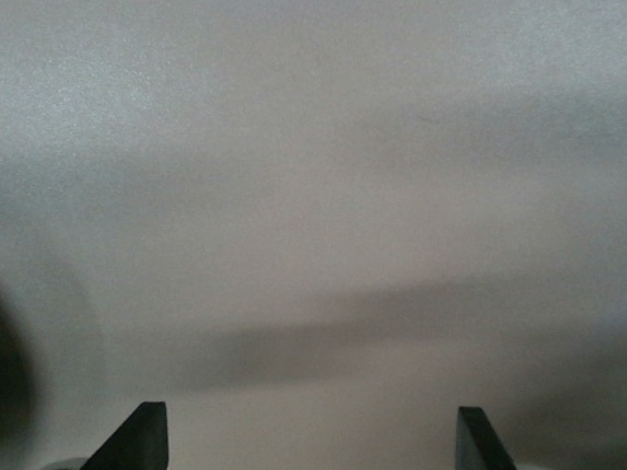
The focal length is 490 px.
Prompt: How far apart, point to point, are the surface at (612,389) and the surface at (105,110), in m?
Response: 0.280

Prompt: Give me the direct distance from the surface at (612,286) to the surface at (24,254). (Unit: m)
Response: 0.281

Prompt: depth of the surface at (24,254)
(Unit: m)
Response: 0.237

